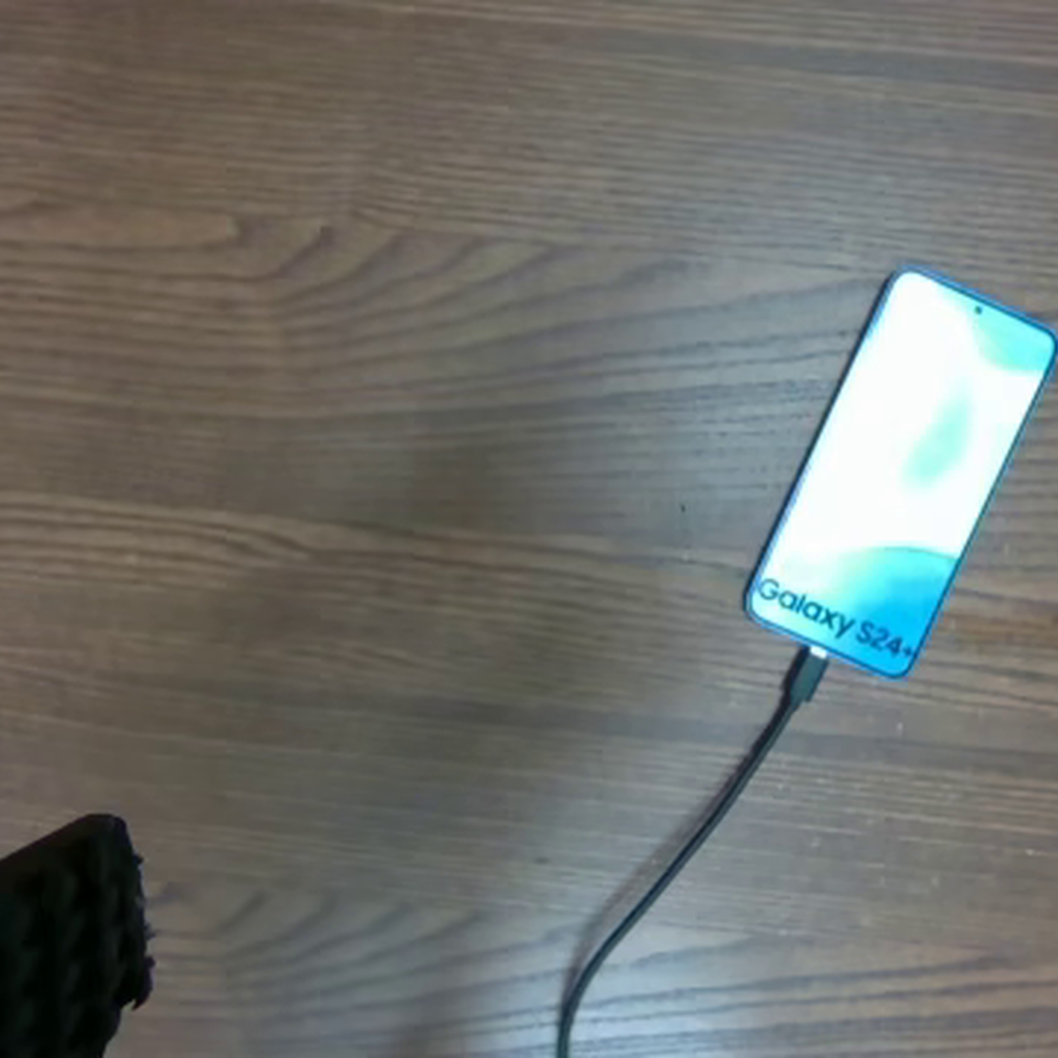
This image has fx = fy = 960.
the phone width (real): 74 mm
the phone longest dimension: 157 mm
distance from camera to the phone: 389 mm
